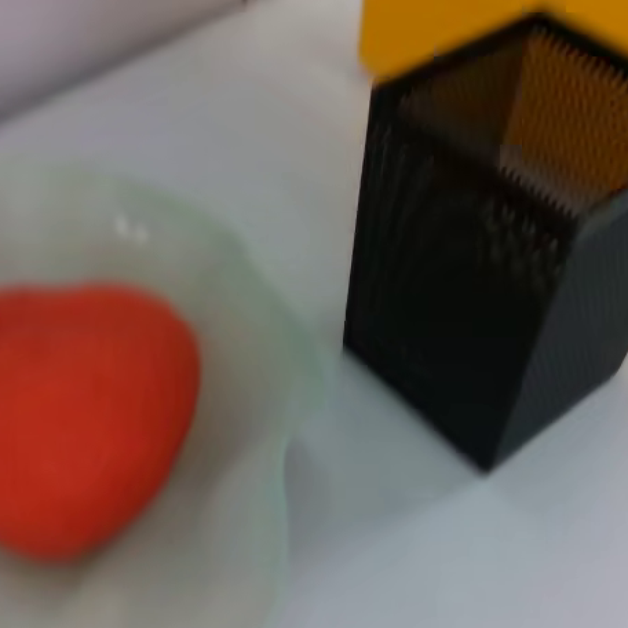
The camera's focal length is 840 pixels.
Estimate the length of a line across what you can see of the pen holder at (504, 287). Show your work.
Actual span ≈ 13.1 cm
Opposite edges: (408, 404), (591, 40)
Span in pixels = √((591 - 408)² + (404 - 40)²) = 407 px
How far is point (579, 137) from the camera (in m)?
0.267
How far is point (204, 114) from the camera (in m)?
0.415
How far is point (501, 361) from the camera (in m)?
0.246
